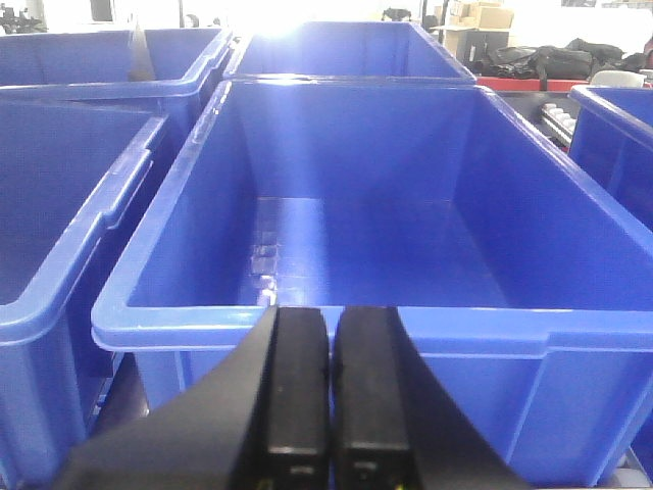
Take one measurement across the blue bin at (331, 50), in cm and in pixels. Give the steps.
Real size ≈ 34.2 cm
Edge pixels: (236, 48), (450, 54)
Size in pixels = √((450 - 236)² + (54 - 48)²) = 214 px
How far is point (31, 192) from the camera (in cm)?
58.2
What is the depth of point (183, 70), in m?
0.859
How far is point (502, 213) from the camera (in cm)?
56.1
